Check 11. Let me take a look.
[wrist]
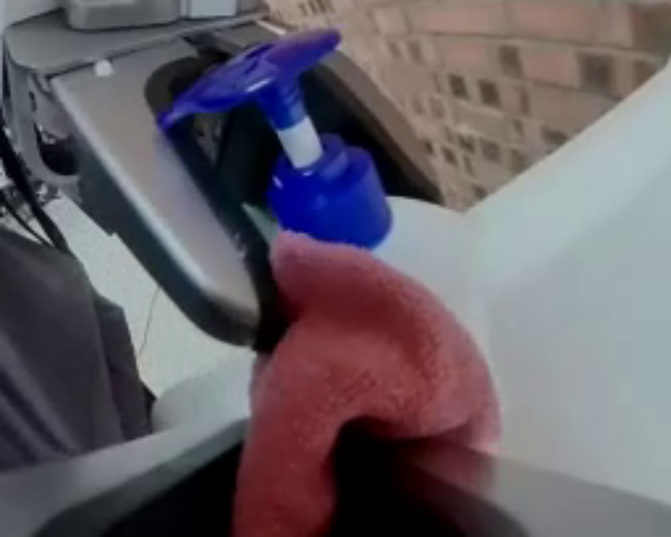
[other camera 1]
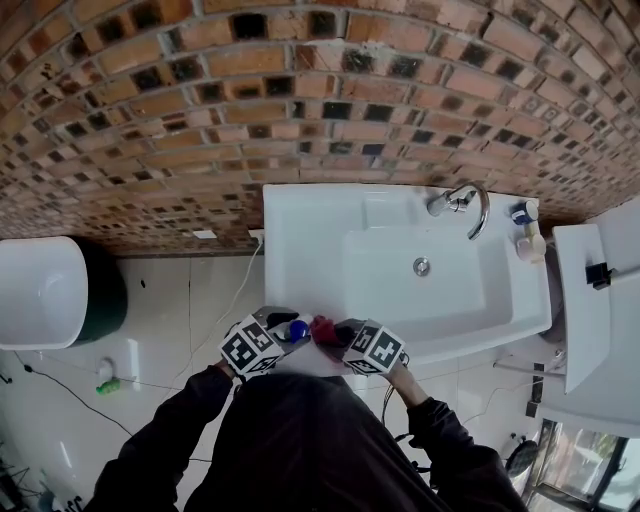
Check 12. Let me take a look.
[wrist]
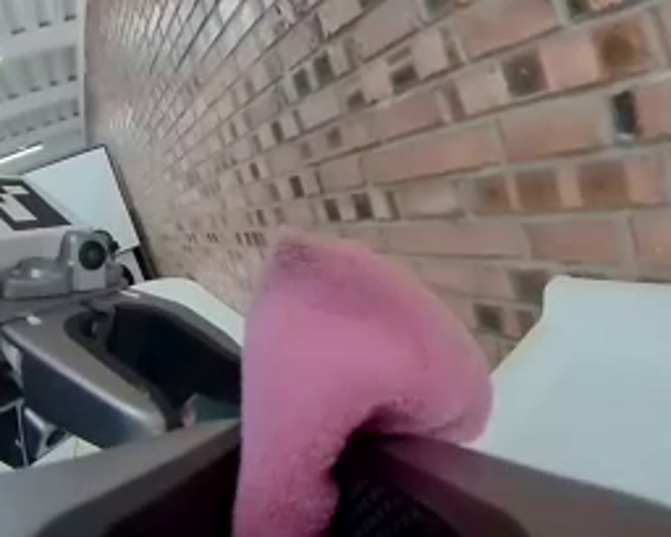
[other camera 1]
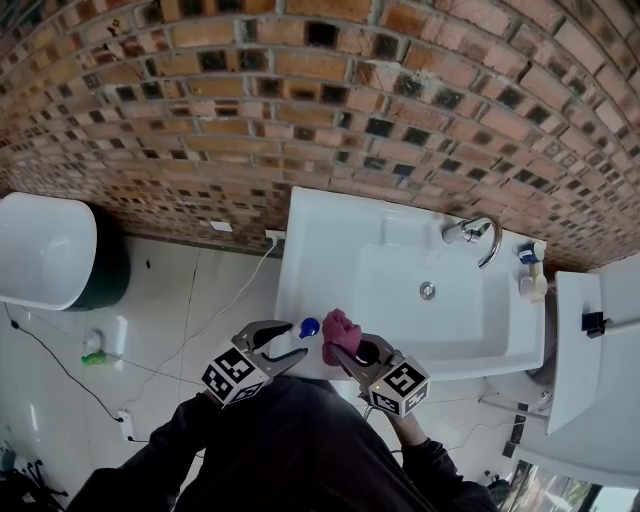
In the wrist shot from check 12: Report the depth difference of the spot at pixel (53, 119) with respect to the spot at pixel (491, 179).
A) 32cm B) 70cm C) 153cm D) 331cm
D
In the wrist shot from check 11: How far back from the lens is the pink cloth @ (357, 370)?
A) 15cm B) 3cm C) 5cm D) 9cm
D
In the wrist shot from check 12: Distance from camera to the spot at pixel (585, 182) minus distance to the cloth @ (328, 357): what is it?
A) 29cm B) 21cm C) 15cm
A
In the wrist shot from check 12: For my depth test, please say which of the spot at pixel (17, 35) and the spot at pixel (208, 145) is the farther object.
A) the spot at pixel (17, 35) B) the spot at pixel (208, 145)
A
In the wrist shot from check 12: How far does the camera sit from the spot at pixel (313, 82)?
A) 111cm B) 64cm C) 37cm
B
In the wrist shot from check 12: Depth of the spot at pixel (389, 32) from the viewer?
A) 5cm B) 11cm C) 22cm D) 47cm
D
